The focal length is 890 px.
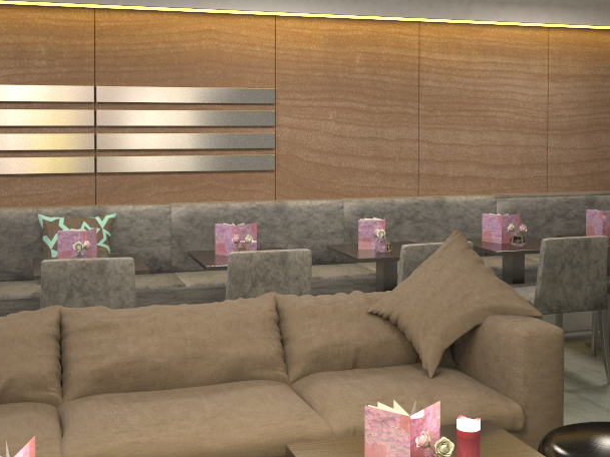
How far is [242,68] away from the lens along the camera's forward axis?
5.32 metres

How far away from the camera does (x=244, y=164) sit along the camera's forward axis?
17.6 feet

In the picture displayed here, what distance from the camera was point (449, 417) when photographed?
2.98 meters

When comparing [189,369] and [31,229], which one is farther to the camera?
[31,229]

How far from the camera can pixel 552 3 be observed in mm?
5688

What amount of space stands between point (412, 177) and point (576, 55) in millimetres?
1479

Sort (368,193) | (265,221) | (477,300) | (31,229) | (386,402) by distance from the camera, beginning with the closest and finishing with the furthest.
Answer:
1. (386,402)
2. (477,300)
3. (31,229)
4. (265,221)
5. (368,193)

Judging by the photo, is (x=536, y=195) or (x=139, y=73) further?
(x=536, y=195)

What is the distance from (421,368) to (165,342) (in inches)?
38.0

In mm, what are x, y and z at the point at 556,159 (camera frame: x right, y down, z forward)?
(1730, -472, 6045)

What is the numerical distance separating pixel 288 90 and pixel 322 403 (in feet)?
9.12

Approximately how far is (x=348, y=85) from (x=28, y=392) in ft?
10.3

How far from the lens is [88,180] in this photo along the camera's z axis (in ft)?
16.9

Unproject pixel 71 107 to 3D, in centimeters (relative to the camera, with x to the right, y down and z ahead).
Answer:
(-133, -69, 506)

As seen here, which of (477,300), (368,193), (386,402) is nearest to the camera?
(386,402)

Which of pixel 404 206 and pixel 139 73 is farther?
pixel 404 206

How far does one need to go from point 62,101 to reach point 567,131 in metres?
3.35

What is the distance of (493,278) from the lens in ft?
10.9

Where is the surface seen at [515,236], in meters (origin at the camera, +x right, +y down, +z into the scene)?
(1.15, 0.04, 4.85)

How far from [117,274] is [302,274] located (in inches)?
31.9

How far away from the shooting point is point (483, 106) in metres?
5.83

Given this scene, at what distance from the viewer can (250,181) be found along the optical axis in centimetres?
542

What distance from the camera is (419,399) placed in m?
3.04
